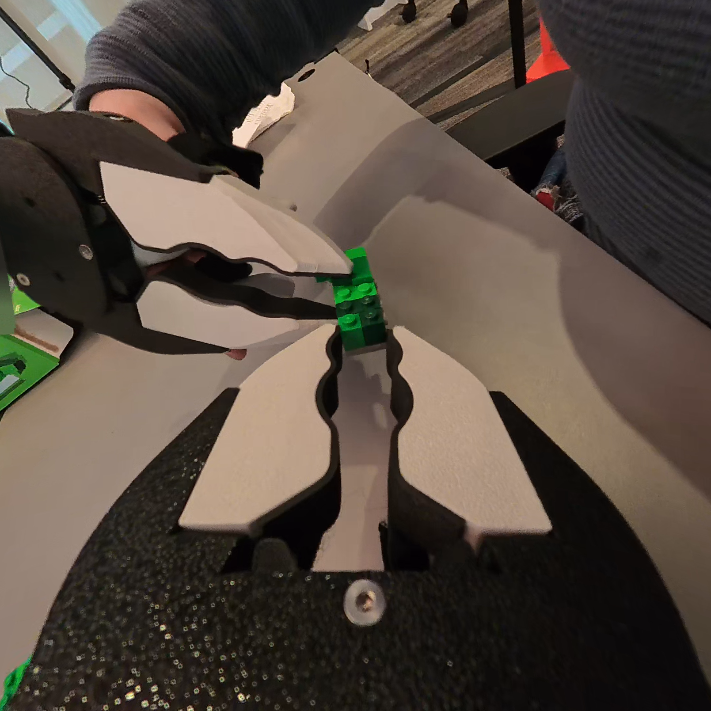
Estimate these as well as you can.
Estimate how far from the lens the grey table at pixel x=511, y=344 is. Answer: I'd say 0.181 metres.
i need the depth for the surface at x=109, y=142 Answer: It's 0.120 metres away.
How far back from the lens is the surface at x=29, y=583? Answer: 0.246 metres or so.
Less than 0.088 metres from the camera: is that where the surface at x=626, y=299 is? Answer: no
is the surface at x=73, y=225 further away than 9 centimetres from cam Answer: yes
